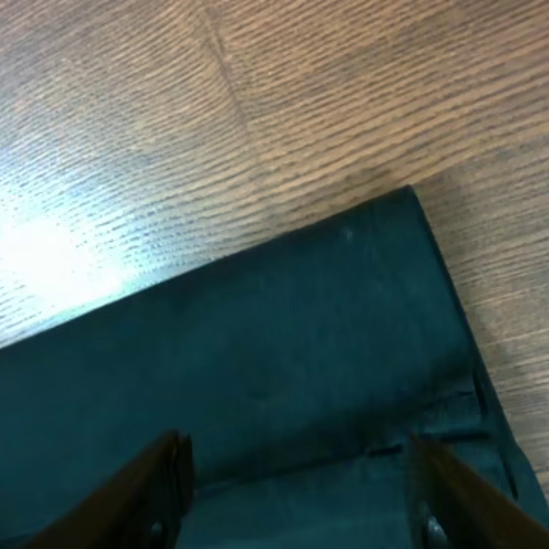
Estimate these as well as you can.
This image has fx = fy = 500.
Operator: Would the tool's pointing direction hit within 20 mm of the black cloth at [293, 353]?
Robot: no
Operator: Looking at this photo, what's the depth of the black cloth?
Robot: about 199 mm
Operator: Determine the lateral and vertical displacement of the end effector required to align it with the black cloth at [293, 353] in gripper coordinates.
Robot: left 2 mm, then down 41 mm
